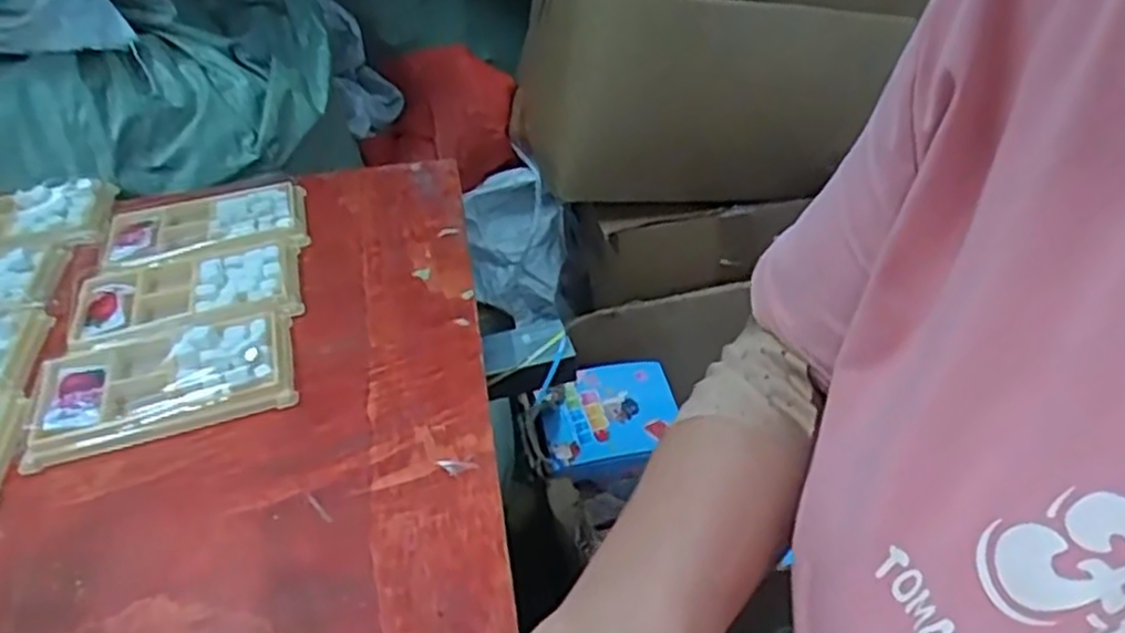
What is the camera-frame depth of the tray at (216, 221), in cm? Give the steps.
Edge pixels: (107, 239), (306, 213)
Real size across the view ≈ 14.2 cm
Apparent size = √((306 - 107)² + (239 - 213)²) = 201 px
Focal length ≈ 800 px
Distance from the camera = focal length · real size / apparent size = 800 · 14.2 / 201 = 56.5 cm
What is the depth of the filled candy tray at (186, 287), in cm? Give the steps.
Edge pixels: (75, 309), (299, 275)
Real size across the view ≈ 14.1 cm
Apparent size = √((299 - 75)² + (309 - 275)²) = 227 px
Distance from the camera = focal length · real size / apparent size = 800 · 14.1 / 227 = 49.7 cm
